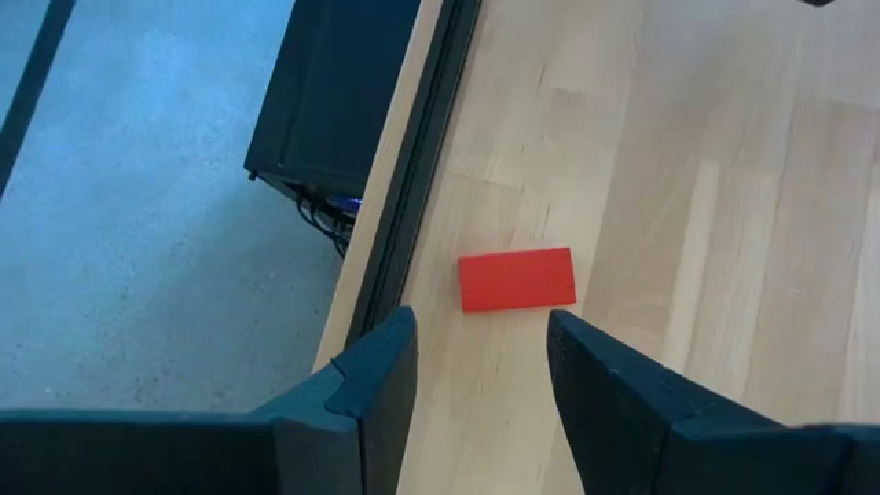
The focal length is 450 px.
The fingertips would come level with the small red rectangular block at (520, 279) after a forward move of 12.2 centimeters.
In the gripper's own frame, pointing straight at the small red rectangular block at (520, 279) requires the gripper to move down.
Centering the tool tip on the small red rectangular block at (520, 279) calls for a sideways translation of 3.0 centimeters to the right.
